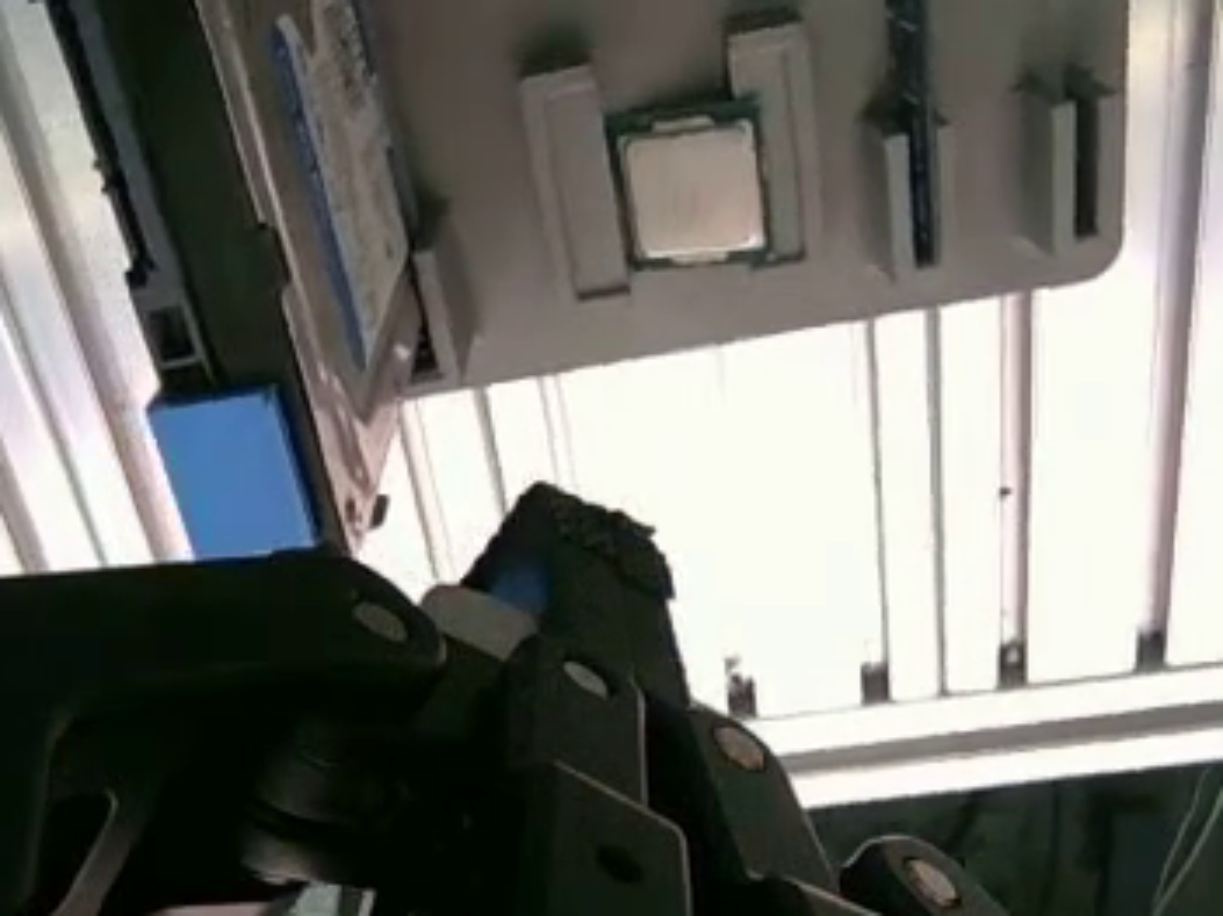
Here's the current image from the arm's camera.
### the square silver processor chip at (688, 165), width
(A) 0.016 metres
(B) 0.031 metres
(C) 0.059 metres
(B)

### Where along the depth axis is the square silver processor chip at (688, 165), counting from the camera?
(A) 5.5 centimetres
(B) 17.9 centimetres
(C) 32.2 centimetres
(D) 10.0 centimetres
(C)

